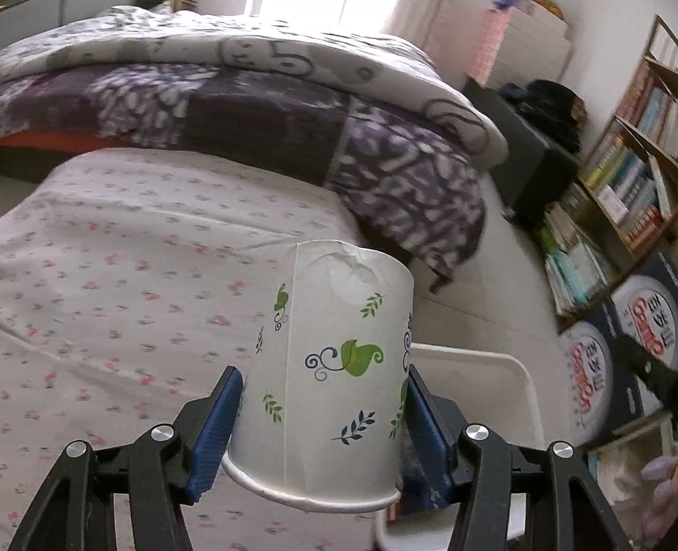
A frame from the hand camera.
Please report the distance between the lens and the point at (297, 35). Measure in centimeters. 86.1
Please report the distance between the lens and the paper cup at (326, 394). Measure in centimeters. 8.5
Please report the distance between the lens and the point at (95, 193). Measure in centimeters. 32.1
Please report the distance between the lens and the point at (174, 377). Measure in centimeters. 22.8
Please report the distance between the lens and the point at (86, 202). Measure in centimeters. 30.5
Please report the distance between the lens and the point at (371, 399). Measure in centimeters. 8.8
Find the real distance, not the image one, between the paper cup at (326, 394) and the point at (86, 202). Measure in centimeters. 41.8
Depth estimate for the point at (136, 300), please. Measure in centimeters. 25.9
